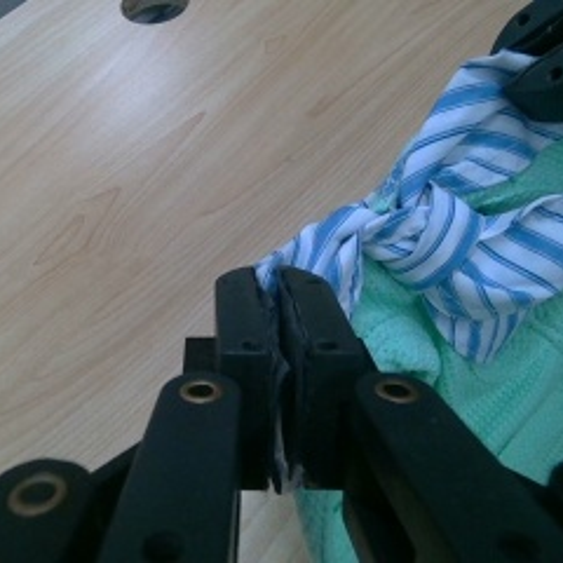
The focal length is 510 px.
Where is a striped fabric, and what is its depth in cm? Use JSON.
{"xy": [484, 263], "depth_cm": 11.4}
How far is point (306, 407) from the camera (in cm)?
7.7
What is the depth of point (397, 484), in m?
0.06
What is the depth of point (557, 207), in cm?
11.0
